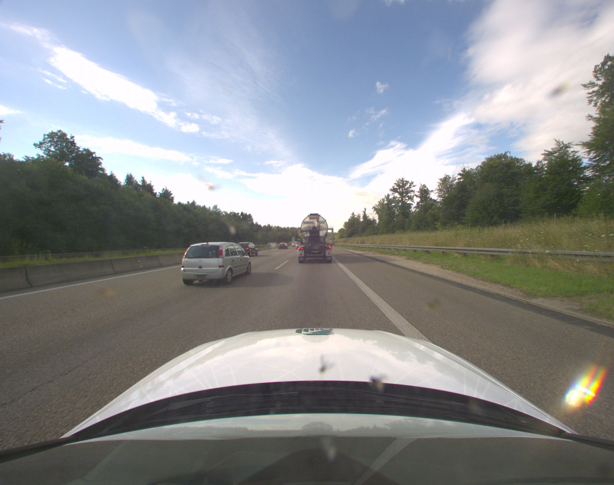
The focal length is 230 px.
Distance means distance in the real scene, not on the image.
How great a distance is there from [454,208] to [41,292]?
68.8 metres

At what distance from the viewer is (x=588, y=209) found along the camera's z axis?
26.3 metres

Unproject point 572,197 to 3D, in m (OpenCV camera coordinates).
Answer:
(35.92, -5.88, 31.59)

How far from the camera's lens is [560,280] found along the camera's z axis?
6482 millimetres

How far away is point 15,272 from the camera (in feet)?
27.2

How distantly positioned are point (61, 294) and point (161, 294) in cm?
342

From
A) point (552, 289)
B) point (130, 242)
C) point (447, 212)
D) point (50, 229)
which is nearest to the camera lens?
point (552, 289)

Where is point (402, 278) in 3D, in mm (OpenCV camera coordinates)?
(3664, 1462, 9223)

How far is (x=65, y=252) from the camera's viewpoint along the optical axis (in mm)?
29582

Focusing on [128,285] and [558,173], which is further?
[558,173]

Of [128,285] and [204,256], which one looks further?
[128,285]

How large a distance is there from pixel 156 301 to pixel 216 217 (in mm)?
76364

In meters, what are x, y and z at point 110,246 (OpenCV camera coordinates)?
(-31.48, 0.90, 36.12)

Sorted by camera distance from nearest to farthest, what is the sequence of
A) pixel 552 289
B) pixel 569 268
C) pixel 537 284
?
1. pixel 552 289
2. pixel 537 284
3. pixel 569 268

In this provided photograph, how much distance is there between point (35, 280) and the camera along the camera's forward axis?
28.9ft

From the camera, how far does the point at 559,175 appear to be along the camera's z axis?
105 feet

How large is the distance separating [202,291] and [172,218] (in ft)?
169

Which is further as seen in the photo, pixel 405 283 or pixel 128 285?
pixel 128 285

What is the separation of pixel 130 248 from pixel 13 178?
16.9 m

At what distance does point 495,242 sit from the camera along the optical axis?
14.3 meters

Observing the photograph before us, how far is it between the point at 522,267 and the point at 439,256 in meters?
6.10

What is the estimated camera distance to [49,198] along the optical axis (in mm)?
28378

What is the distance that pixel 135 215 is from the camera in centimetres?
3931
